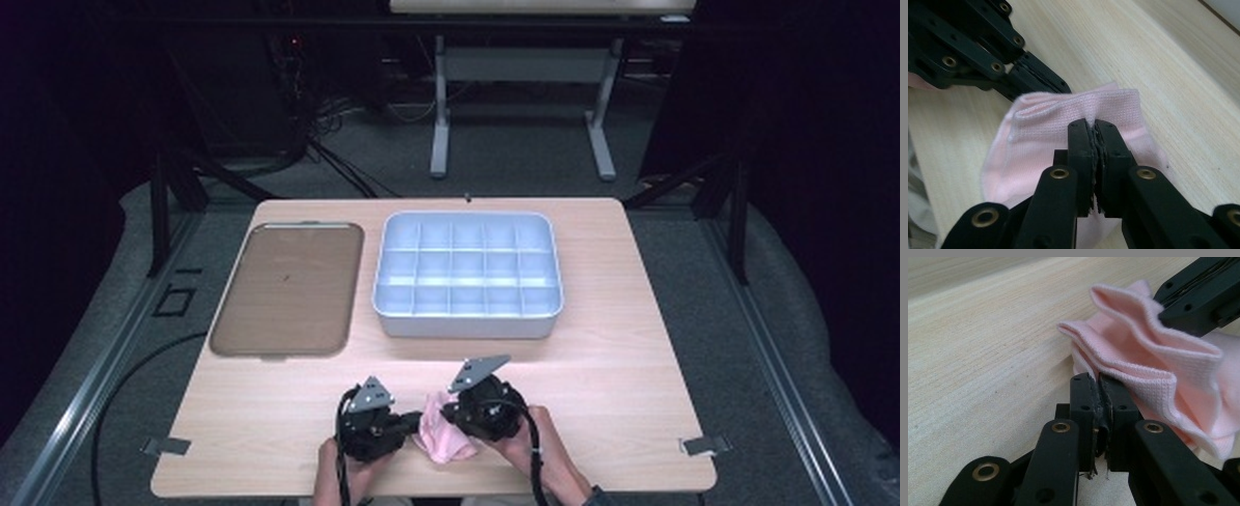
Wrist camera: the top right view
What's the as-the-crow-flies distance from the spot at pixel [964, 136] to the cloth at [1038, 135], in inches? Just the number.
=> 3
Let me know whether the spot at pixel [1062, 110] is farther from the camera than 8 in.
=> no
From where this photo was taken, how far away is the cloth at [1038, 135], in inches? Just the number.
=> 4
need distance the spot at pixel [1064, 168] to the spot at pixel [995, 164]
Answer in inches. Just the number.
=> 2
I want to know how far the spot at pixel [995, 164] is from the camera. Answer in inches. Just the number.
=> 4
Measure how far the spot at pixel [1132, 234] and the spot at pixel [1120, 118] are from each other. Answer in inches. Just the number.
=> 2
